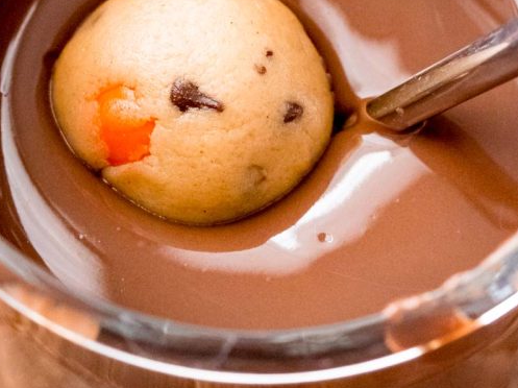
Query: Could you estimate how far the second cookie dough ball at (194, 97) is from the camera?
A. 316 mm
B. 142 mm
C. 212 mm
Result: C. 212 mm
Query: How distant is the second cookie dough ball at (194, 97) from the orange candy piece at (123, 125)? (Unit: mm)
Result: 9 mm.
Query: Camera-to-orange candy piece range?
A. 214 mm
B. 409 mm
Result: A. 214 mm
